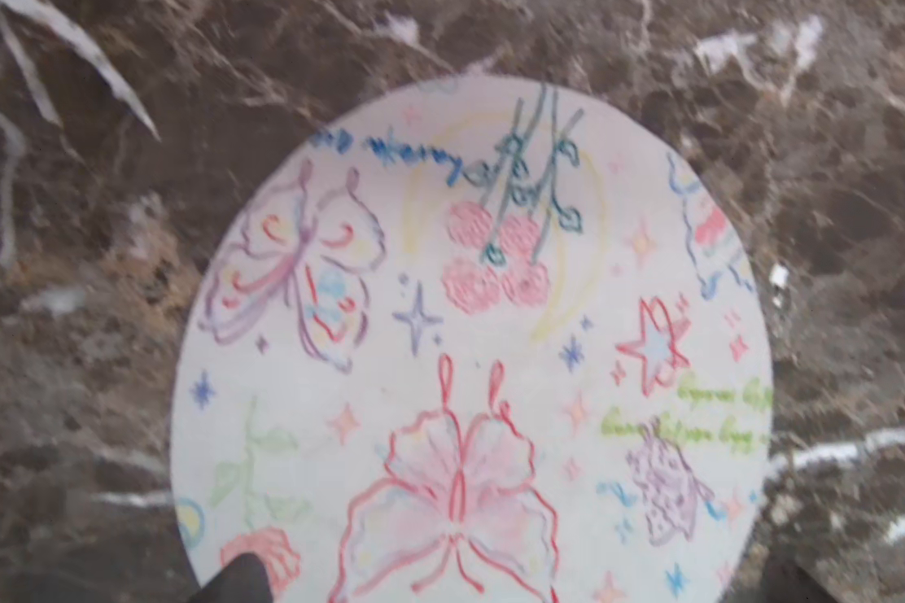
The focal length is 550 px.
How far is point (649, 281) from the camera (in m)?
0.163
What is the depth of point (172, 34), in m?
0.139
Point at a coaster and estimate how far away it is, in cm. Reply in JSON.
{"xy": [470, 426], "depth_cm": 15.5}
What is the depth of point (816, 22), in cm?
17.2
